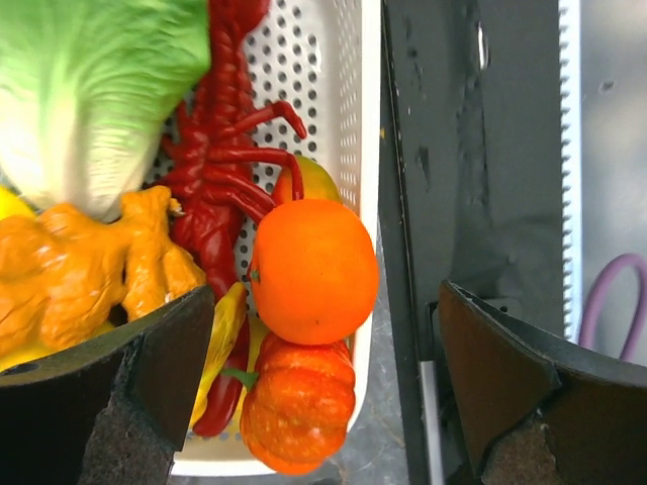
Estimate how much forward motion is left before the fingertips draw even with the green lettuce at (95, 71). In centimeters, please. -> around 11.1 centimeters
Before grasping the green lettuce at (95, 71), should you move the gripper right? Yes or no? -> no
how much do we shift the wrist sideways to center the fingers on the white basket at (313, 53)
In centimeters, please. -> left: 0.8 centimeters
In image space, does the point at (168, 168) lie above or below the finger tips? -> above
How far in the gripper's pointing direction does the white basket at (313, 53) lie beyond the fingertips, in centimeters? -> around 19.4 centimeters
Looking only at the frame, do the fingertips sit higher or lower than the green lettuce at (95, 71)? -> lower
